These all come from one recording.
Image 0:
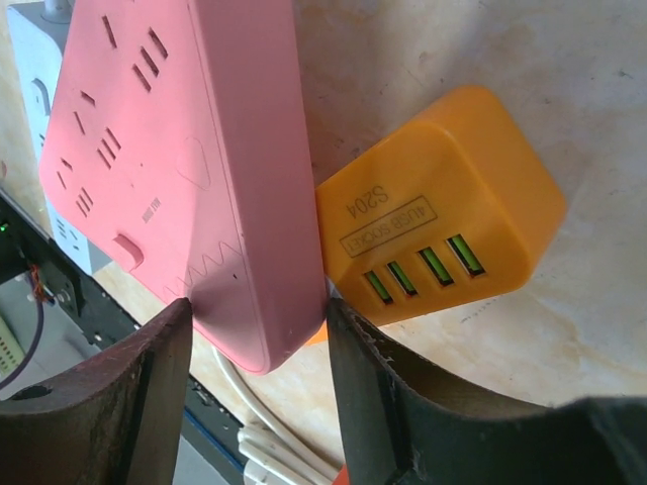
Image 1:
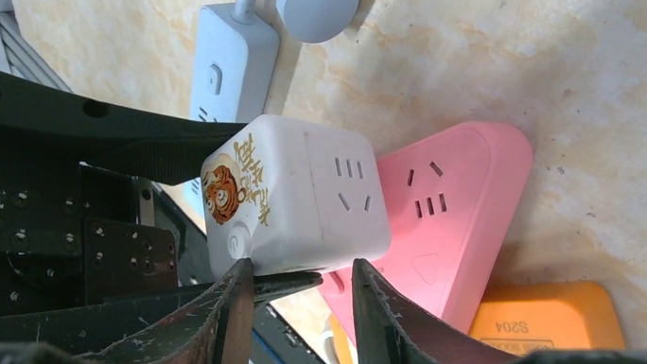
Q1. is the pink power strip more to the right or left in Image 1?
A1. right

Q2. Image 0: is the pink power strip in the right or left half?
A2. left

